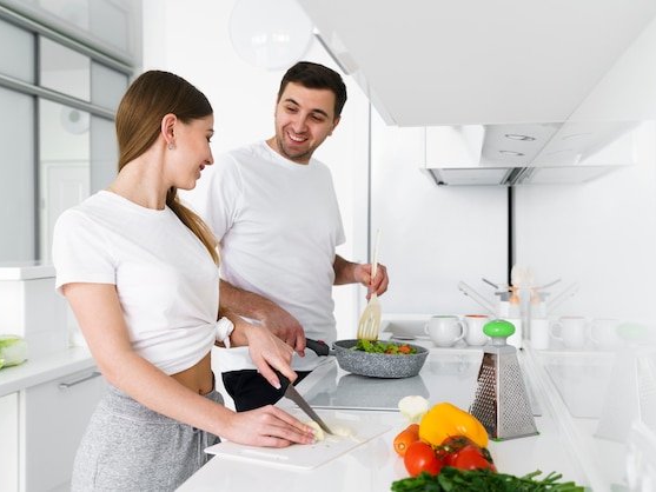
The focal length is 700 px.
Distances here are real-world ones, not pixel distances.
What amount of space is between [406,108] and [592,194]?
539 mm

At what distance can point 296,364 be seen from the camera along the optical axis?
2009 mm

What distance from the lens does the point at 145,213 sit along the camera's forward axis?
1340mm

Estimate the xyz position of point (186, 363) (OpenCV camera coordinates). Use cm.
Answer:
(-27, 23, 136)

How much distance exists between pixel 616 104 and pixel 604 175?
9cm

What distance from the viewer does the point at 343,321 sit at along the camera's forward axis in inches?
153

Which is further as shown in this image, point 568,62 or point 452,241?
point 452,241

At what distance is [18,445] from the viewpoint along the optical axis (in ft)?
7.21

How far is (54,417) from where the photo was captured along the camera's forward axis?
236 cm

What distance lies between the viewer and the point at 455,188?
10.5 ft

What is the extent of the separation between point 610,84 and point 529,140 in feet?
2.85

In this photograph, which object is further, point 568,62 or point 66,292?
point 66,292

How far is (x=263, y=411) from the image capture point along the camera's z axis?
1.15 meters

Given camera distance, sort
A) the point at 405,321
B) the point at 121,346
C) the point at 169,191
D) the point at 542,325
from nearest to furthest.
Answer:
1. the point at 121,346
2. the point at 169,191
3. the point at 542,325
4. the point at 405,321

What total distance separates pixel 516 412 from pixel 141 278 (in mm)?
703

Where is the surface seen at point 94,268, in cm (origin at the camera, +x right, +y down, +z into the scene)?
(-40, 4, 121)

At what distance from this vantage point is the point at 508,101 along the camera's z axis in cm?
131

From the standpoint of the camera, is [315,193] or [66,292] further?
[315,193]

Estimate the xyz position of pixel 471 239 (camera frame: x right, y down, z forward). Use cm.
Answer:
(66, -3, 320)

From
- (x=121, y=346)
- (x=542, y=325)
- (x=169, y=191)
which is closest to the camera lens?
(x=121, y=346)

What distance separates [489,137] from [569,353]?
0.73m

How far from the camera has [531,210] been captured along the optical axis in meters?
2.16

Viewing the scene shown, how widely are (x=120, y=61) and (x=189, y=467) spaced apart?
14.1 ft
